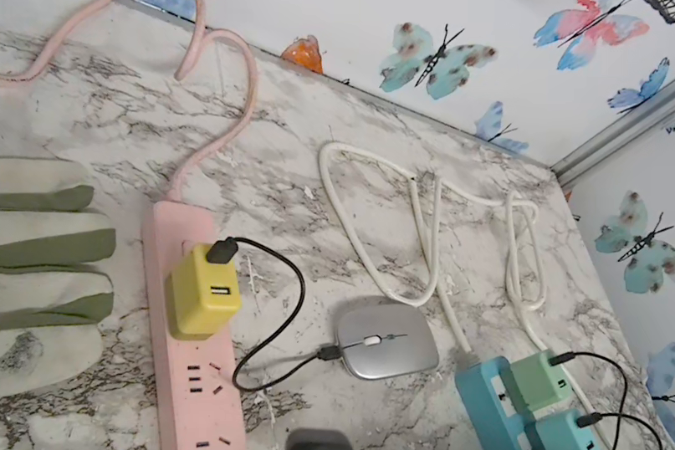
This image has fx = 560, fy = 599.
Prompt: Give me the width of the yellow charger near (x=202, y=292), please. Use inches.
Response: 1.8 in

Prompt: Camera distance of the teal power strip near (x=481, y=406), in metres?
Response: 0.499 m

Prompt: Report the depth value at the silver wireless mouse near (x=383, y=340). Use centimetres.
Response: 45.6 cm

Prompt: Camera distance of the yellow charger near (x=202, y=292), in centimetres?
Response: 30.9 cm

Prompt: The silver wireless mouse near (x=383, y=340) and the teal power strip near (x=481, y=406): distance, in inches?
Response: 4.7 in

